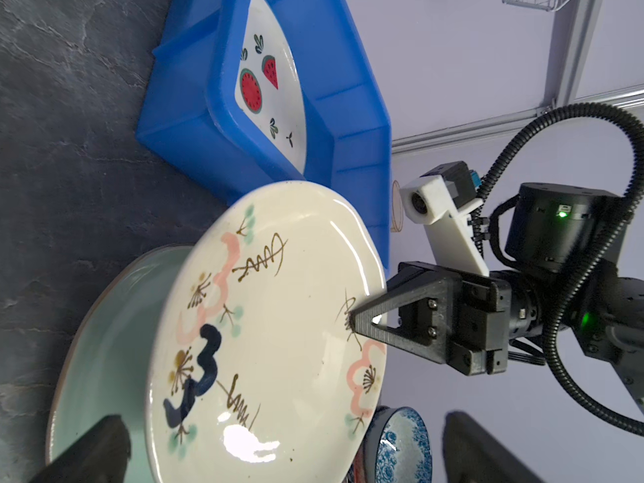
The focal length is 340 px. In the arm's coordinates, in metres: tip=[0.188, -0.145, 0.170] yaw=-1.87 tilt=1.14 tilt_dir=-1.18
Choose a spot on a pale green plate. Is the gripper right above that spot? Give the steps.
Pale green plate: pixel (95, 375)
Going straight down, the gripper lands at: (7, 375)
Error right in the image ≈ 0.042 m
Error up in the image ≈ -0.007 m
Image right, in the arm's axes = (cos(yaw), sin(yaw)) = (cos(-1.87), sin(-1.87)) = (-0.295, -0.956)
Image up, in the arm's axes = (-sin(yaw), cos(yaw)) = (0.956, -0.295)
Move = error right * image right + error up * image up = 0.042 * (-0.295, -0.956) + (-0.007) * (0.956, -0.295) = (-0.019, -0.038) m
Goal = tip + move = (0.188, -0.145) + (-0.019, -0.038) = (0.169, -0.183) m
Length of the move = sqrt((-0.019)^2 + (-0.038)^2) = 0.042 m
Lined up (within 0.02 m)? 0.042 >= 0.02, so no
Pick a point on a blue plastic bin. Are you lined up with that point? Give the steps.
Blue plastic bin: pixel (194, 126)
Going straight down, the gripper lands at: (7, 375)
Error right in the image ≈ 0.058 m
Error up in the image ≈ 0.136 m
Image right, in the arm's axes = (cos(yaw), sin(yaw)) = (cos(-1.87), sin(-1.87)) = (-0.295, -0.956)
Image up, in the arm's axes = (-sin(yaw), cos(yaw)) = (0.956, -0.295)
Move = error right * image right + error up * image up = 0.058 * (-0.295, -0.956) + 0.136 * (0.956, -0.295) = (0.113, -0.096) m
Goal = tip + move = (0.188, -0.145) + (0.113, -0.096) = (0.301, -0.241) m
Length of the move = sqrt(0.113^2 + (-0.096)^2) = 0.148 m
Lined up (within 0.02 m)? 0.148 >= 0.02, so no
